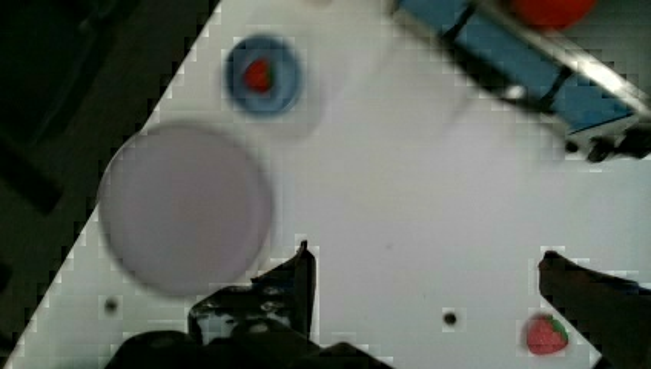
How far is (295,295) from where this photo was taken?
0.120 metres

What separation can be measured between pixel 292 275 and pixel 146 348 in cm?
4.6

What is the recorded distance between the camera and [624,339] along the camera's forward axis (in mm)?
123

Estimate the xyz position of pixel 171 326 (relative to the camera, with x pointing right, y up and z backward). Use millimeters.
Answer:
(-189, -173, -557)

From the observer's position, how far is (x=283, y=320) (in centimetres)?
10.9

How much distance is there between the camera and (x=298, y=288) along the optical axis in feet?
0.414

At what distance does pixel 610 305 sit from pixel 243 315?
0.323 ft

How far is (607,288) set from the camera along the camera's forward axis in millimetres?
132

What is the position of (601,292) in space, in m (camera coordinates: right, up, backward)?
(0.076, -0.032, -0.134)

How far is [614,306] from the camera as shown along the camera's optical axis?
0.127 metres

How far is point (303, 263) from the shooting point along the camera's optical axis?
0.143 meters

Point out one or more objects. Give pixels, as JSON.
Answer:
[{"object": "table", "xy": [399, 191]}]

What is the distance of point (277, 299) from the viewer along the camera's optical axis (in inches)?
4.66
